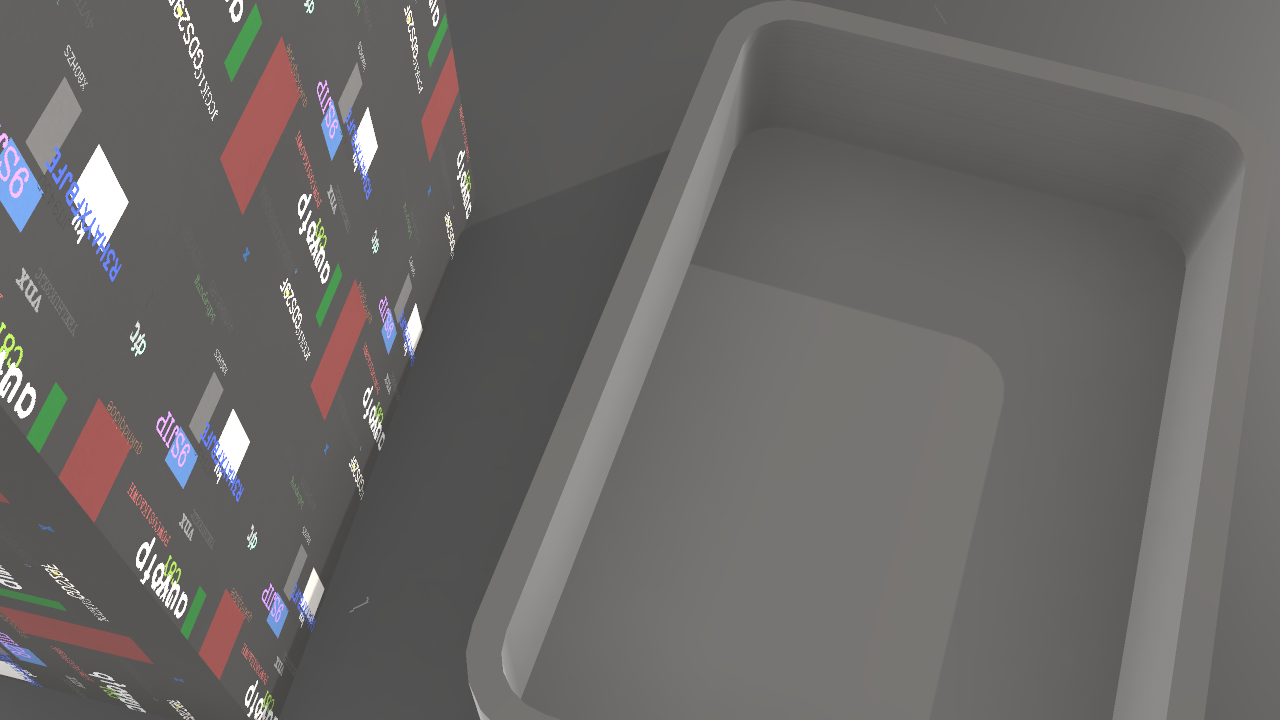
Looking at the spot at column 838, row 431 and the spot at column 1117, row 1, the camera sits closer to the spot at column 838, row 431.
The camera is separated from the spot at column 480, row 570 by 0.341 m.
Taking depth into account, the spot at column 1159, row 548 and the spot at column 838, row 431 are 0.082 m apart.
Measured in 3D, the distance from the spot at column 380, row 395 to the spot at column 115, row 674 is 0.090 m.
The camera depth at the spot at column 115, row 674 is 0.297 m.
Relative to the camera, the spot at column 548, row 517 sits at a depth of 0.297 m.
